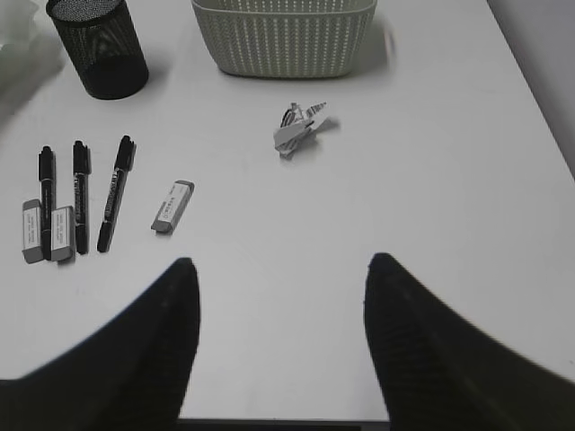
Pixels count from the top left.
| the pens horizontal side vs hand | Left |
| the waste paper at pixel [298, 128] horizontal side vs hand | Right |
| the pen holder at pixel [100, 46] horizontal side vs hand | Left |
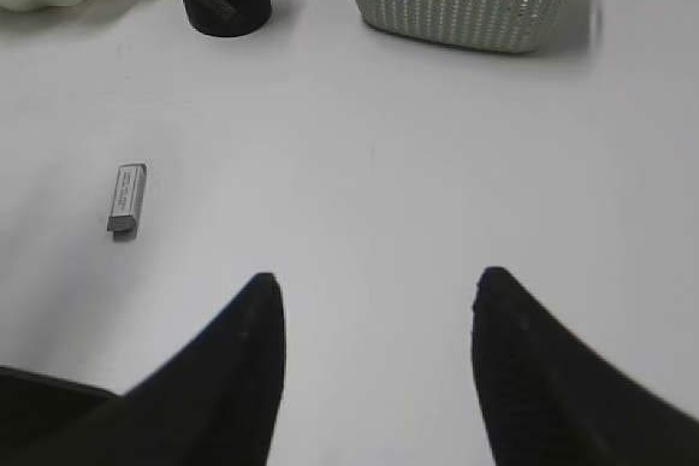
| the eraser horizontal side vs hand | Left |
